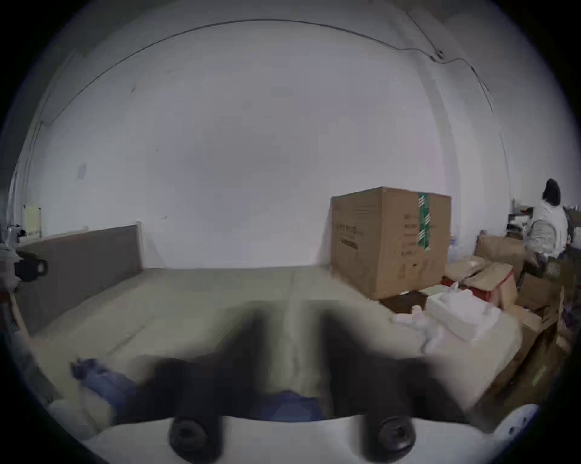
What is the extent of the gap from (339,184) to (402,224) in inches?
26.65

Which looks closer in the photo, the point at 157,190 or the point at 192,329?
the point at 192,329

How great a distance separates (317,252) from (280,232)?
324 millimetres

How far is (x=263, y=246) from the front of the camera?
3.947 ft

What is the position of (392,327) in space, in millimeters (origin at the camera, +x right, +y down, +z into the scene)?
(364, 339, 480)

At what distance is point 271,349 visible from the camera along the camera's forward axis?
422 millimetres

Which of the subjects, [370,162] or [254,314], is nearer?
[254,314]

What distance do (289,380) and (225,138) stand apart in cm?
135.2

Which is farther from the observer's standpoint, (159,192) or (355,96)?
(355,96)

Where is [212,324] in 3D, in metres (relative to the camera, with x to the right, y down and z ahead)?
(-0.277, 0.330, 0.516)

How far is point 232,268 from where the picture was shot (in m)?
1.16

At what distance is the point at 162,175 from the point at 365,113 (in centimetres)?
175.9

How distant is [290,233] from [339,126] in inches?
37.83

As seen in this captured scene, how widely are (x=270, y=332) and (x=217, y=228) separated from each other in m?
0.84

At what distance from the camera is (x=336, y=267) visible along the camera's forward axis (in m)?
1.11

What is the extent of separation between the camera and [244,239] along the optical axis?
46.17 inches

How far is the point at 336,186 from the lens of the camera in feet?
4.10

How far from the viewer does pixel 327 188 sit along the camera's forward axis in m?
1.24

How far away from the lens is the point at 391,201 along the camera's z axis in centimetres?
66.0

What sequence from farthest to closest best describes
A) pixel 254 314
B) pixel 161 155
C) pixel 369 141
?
pixel 369 141, pixel 161 155, pixel 254 314

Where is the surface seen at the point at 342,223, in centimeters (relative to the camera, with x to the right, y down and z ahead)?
(31.1, -5.2, 99.6)

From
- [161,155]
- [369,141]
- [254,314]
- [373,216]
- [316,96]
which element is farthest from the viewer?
[369,141]

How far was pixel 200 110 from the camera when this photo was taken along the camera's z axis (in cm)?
99.1
